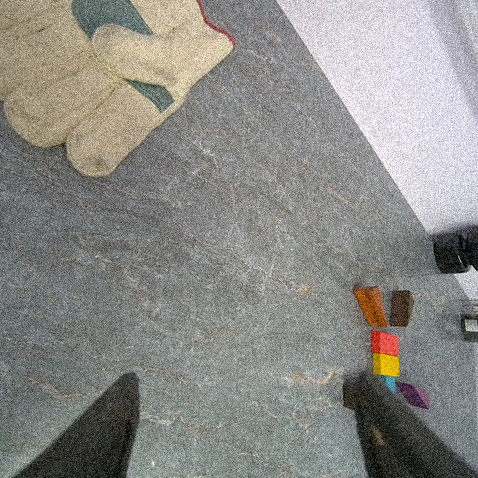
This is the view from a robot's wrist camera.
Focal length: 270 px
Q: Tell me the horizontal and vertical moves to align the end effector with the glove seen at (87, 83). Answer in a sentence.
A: You point straight at the glove seen at (87, 83) after moving 126 mm to the left and 93 mm up.
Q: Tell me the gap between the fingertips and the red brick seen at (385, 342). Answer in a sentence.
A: The Euclidean distance from the gripper fingertips to the red brick seen at (385, 342) is 416 mm.
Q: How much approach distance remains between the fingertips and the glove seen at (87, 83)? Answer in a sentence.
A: The forward distance from the fingertips along the gripper's pointing direction to the glove seen at (87, 83) is 187 mm.
